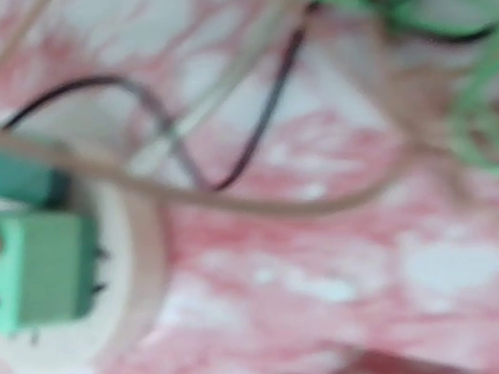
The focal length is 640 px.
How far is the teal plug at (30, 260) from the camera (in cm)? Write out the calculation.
Physical size ≈ 4.0 cm
Opposite edges: (29, 328), (32, 210)
Apparent size = √((32 − 29)² + (328 − 210)²) = 118 px
Distance from the camera = focal length × physical size / apparent size = 640 × 4.0 / 118 = 21.7 cm
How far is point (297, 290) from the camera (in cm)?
22.7
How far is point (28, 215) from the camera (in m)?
0.209
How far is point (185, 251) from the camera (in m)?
0.253
